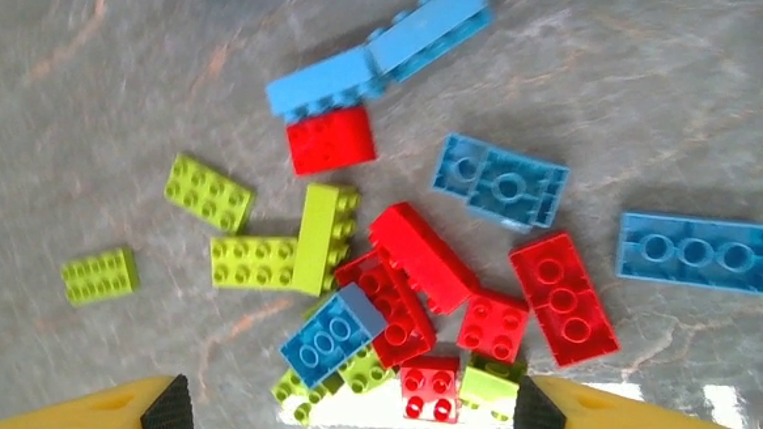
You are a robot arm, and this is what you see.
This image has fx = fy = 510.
**After rotating the frame by 180°, which direction from the yellow-green lego at (200, 190), right or left, would you look to find the blue brick at (665, 249)? Return JSON.**
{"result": "left"}

**Suppose a tracker confused the two and placed the red lego at (560, 294) at the yellow-green lego at (200, 190)'s location. In the image, is its error toward the right or left? Return JSON.**
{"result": "left"}

**If this photo were flipped upside down, would the yellow-green lego at (200, 190) appear below the red lego at (560, 294)? Return JSON.**
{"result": "yes"}

